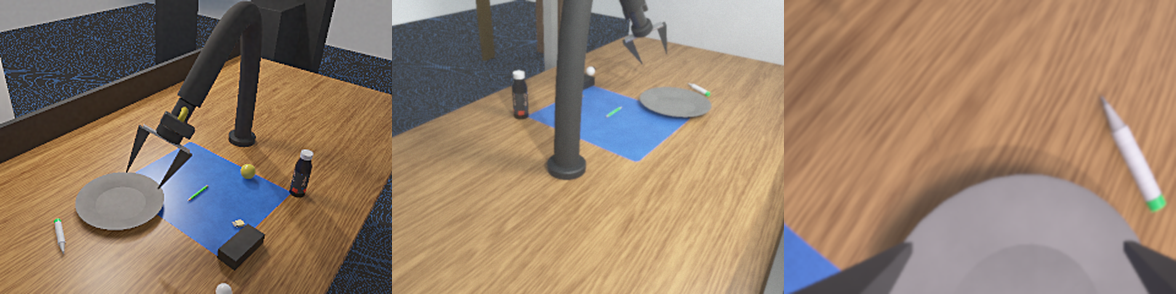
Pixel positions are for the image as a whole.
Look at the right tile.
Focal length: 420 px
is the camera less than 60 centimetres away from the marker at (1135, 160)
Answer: yep
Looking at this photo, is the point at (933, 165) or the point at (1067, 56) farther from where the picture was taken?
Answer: My answer is the point at (1067, 56).
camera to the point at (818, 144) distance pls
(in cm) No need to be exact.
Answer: The point at (818, 144) sits about 25 centimetres away.
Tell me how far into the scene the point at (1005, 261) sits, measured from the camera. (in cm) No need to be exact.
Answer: Approximately 28 centimetres.
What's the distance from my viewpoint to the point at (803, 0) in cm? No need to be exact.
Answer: Roughly 27 centimetres from the viewpoint.
